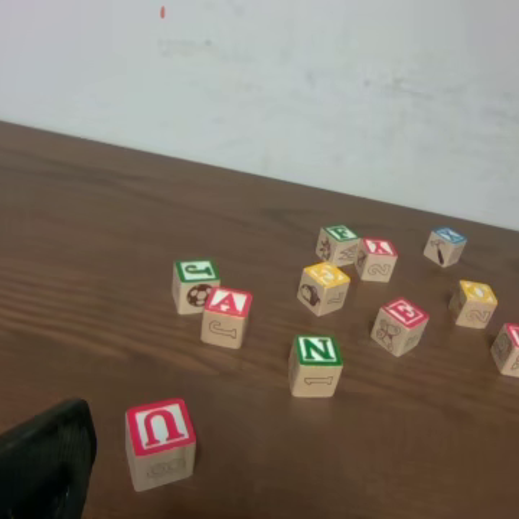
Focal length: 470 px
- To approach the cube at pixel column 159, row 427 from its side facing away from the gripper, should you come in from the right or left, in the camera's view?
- Left.
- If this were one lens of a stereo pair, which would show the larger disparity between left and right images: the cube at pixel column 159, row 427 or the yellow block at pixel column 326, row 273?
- The cube.
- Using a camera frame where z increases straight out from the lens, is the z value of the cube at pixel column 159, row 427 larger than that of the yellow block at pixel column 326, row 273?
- No.
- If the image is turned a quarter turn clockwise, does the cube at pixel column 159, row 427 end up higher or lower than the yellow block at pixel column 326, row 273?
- Higher.
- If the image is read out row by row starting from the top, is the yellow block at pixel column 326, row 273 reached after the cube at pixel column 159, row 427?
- No.
